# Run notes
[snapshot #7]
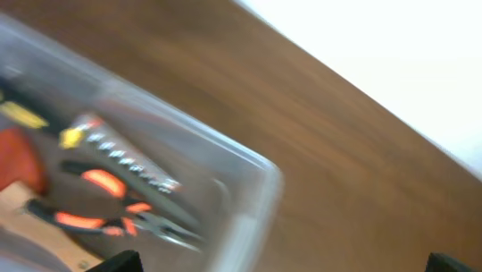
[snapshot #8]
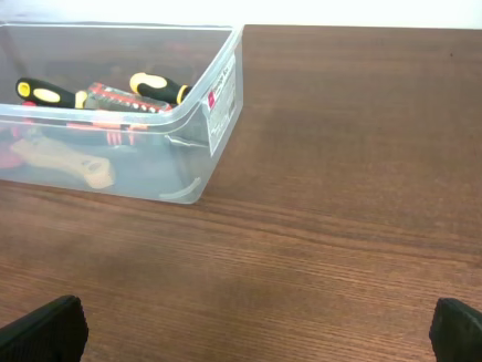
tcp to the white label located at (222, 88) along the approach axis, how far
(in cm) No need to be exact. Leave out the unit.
24

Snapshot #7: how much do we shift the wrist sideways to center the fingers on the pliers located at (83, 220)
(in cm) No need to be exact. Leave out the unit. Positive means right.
-20

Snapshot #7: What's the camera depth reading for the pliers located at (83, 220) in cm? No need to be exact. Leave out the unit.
29

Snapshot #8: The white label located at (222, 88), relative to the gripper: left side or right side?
left

